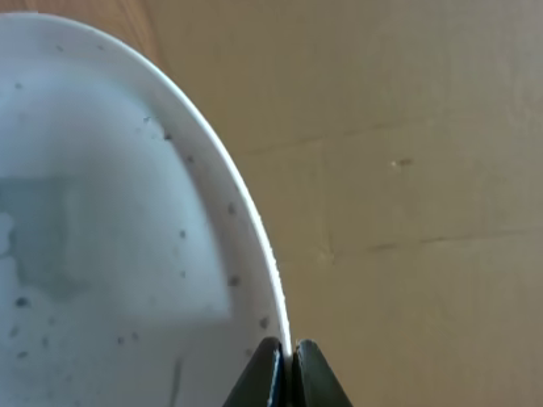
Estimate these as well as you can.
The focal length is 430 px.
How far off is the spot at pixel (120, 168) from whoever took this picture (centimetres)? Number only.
12.2
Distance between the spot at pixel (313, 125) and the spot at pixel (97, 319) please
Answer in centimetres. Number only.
37.6
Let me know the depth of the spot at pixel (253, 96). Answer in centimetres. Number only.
47.9
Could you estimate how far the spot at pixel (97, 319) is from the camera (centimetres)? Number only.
12.5
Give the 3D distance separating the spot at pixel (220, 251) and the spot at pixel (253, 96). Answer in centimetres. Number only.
39.2
